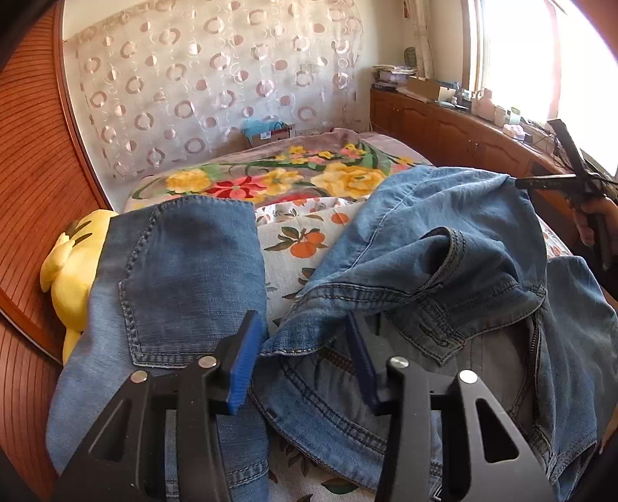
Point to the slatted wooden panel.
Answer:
(35, 174)

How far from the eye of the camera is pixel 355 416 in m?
0.124

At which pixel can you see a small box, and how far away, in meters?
(270, 133), 1.496 meters

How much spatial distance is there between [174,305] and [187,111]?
1751mm

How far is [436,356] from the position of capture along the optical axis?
14.6cm

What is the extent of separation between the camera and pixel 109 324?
0.411 feet

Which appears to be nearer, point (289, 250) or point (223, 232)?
point (223, 232)

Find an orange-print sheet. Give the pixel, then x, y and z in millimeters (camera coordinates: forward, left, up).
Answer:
[297,243], at (248, 6, 16)

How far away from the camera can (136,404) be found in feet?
0.158

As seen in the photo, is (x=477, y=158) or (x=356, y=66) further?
(x=356, y=66)

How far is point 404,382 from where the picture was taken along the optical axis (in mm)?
61

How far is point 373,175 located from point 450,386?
2.954 ft

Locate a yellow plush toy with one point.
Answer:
(73, 267)

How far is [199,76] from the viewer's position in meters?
1.154

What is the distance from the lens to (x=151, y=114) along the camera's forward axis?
1.194m

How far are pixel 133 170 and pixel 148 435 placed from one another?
6.538 ft

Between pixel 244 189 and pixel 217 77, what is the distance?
1.142 meters

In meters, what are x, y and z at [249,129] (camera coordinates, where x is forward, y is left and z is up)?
(1.536, 0.394, 0.956)

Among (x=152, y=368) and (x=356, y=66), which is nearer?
(x=152, y=368)

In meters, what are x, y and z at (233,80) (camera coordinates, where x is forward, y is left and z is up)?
(1.282, 0.491, 1.263)

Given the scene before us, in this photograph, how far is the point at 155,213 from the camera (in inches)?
6.71
